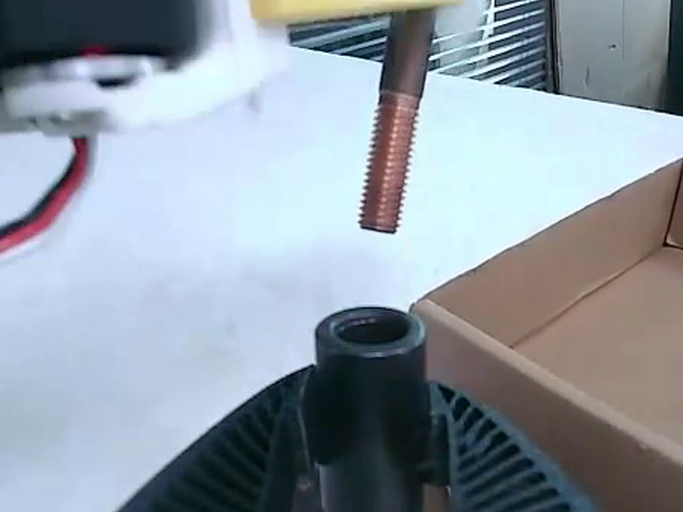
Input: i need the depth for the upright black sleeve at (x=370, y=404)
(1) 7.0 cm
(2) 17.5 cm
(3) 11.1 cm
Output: 3
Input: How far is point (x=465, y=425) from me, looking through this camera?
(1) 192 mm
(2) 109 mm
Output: 2
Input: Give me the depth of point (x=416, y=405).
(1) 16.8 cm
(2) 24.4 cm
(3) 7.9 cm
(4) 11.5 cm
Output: 4
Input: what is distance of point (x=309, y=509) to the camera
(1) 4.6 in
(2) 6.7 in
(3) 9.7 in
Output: 2
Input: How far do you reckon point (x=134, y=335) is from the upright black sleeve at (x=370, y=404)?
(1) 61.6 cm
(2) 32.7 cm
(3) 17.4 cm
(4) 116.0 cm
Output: 3
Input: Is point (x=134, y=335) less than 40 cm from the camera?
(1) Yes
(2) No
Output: 1
